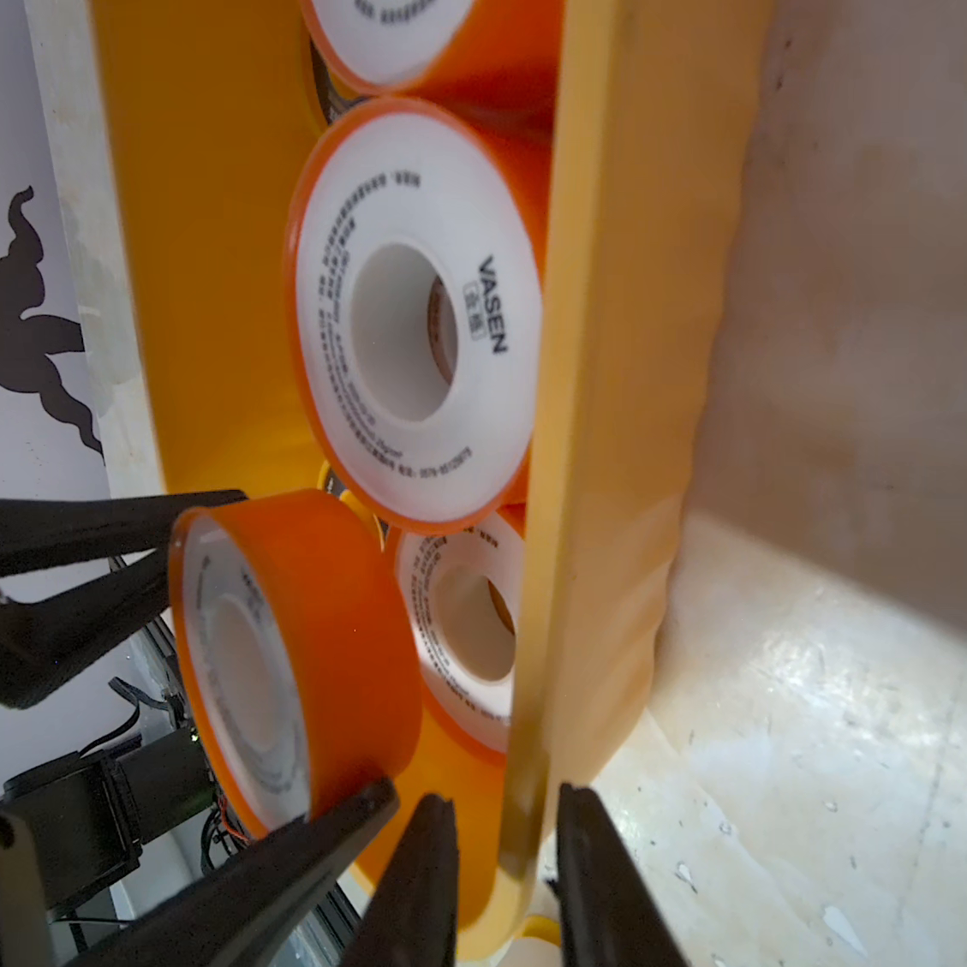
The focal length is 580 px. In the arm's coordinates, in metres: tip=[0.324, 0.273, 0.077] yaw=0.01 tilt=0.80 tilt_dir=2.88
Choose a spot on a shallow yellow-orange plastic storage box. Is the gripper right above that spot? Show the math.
Shallow yellow-orange plastic storage box: at (202, 66)
Going straight down, the gripper lands at: (510, 824)
Error right in the picture ≈ -0.135 m
Error up in the picture ≈ 0.138 m
Picture right, in the arm's axes = (cos(yaw), sin(yaw)) = (cos(0.01), sin(0.01)) = (1.000, 0.010)
Picture up, in the arm's axes = (-sin(yaw), cos(yaw)) = (-0.010, 1.000)
Move = error right × picture right + error up × picture up = -0.135 × (1.000, 0.010) + 0.138 × (-0.010, 1.000) = (-0.136, 0.137) m
Target = tip + move = (0.324, 0.273) + (-0.136, 0.137) = (0.188, 0.410) m
Length of the move = √((-0.136)² + 0.137²) = 0.193 m
Lined up (within 0.02 m)? 0.193 ≥ 0.02, so no
